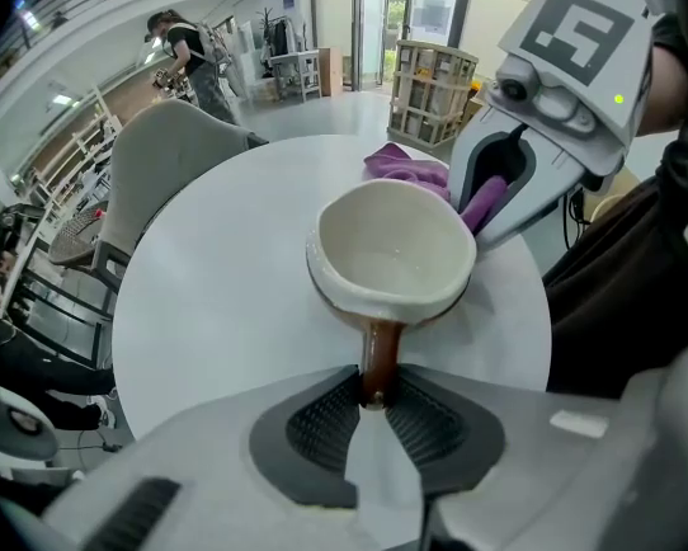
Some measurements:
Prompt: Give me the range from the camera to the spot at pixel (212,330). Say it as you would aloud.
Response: one hundred fifty-six millimetres

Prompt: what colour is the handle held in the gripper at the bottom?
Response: the handle is brown.

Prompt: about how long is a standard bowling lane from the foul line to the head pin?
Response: about 18 metres, or 60 feet

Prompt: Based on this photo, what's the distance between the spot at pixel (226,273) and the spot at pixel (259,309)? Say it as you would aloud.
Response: fifty-six millimetres

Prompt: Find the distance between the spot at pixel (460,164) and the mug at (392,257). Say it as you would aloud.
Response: ninety-nine millimetres

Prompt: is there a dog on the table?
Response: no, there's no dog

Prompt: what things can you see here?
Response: a table, a handled cup, a purple cloth, a chair, two grippers, a wooden crate and some people

